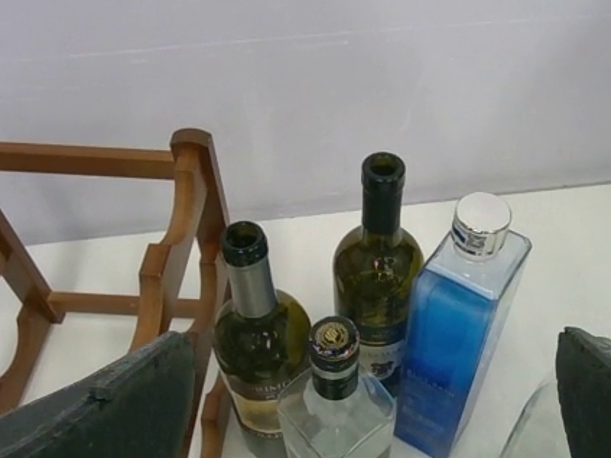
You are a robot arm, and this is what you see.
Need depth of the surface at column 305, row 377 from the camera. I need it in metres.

About 0.450 m from the camera.

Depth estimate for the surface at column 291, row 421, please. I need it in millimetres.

About 415 mm.

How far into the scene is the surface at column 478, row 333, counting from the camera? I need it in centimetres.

Roughly 40.2 cm.

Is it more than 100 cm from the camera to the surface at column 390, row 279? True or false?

False.

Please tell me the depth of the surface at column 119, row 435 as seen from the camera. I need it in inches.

It's roughly 4.3 in from the lens.

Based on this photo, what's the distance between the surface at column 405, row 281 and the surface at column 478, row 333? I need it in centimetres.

Estimated: 9.0 cm.

